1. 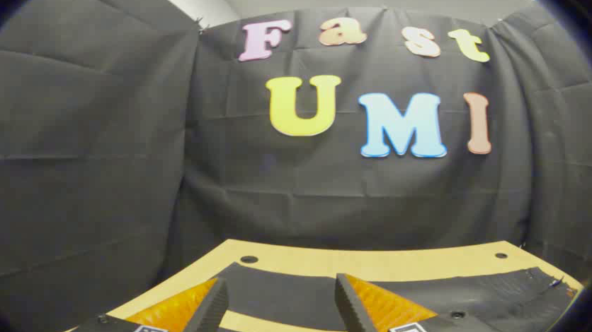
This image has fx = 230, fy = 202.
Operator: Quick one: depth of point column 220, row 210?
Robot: 114 centimetres.
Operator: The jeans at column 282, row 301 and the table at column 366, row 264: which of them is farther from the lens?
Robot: The table.
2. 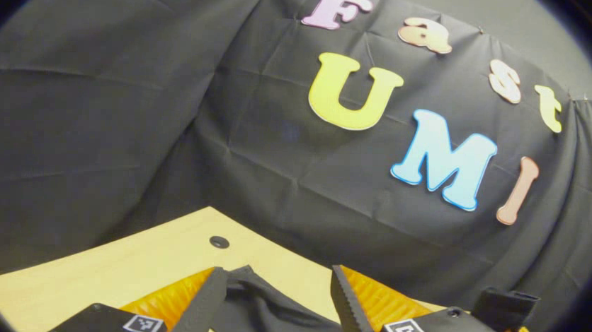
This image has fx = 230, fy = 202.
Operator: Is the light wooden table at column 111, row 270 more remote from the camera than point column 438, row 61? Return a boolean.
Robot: False
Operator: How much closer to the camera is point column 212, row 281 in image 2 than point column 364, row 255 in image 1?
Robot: 56 centimetres.
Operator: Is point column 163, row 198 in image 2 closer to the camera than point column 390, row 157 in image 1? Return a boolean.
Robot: False
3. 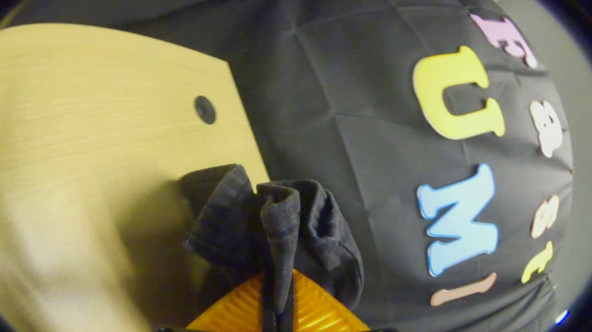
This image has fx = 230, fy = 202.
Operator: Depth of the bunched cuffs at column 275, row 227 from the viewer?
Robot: 10 centimetres.
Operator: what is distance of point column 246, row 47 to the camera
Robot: 74 centimetres.
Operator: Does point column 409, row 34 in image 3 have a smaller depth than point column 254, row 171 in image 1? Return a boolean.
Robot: True
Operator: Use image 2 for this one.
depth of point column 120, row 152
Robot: 80 centimetres.
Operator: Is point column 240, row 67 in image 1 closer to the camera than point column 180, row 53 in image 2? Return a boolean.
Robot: False
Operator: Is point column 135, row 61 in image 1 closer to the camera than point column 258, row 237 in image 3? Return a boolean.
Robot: False
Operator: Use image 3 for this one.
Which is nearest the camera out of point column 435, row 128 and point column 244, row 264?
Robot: Point column 244, row 264.
